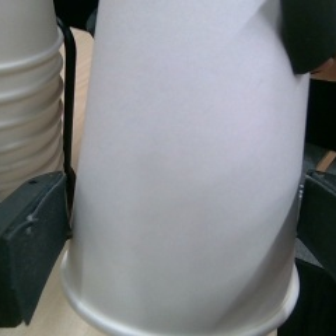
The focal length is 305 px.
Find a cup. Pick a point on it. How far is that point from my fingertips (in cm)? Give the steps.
Where the fingertips would meet: at (180, 188), depth ≈ 11.4 cm
Cup: at (187, 174), depth ≈ 7.0 cm
Ahead = object depth - fingertip depth = 7.0 - 11.4 = -4.4 cm
Right of the fingertips ≈ -0.2 cm
Down from the fingertips ≈ -0.6 cm
Straight-line distance = sqrt(ahead^2 + right^2 + down^2) = sqrt((-4.4)^2 + (-0.2)^2 + (-0.6)^2) = 4.4 cm
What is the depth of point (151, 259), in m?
0.075
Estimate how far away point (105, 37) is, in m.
0.085
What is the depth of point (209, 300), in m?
0.077
